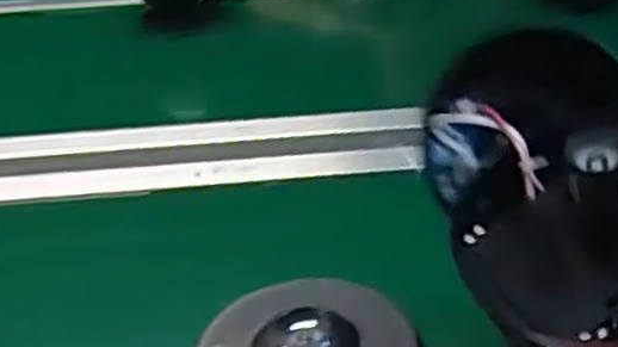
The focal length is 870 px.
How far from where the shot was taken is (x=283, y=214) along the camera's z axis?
709 millimetres

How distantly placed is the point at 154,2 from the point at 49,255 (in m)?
0.497

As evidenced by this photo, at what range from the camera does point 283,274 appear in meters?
0.694

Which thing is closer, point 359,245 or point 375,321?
point 375,321

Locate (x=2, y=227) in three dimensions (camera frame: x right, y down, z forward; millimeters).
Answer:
(-229, 41, 675)

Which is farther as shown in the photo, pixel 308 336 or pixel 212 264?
pixel 212 264

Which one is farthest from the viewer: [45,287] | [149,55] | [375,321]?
[149,55]

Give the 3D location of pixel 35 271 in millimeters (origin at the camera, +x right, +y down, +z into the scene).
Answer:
(-203, 73, 667)

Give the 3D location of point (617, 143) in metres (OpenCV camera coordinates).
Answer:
(0.113, -0.011, 0.314)

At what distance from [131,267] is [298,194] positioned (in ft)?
0.468

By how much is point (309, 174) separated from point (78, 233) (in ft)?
0.636

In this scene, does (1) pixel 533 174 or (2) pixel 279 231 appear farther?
(2) pixel 279 231

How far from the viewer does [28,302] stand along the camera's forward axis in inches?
25.76

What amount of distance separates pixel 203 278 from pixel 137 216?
7.2cm

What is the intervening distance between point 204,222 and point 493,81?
33.2 cm

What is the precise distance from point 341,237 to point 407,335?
0.960 feet

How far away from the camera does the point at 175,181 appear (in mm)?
762

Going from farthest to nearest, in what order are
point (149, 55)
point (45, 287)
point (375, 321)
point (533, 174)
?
1. point (149, 55)
2. point (45, 287)
3. point (375, 321)
4. point (533, 174)

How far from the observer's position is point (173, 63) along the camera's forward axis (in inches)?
43.44

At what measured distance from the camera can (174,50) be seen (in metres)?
1.116

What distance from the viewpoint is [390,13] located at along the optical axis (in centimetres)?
169.7

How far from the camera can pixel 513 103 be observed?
0.441 meters

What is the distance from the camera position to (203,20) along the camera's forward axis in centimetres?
119.5
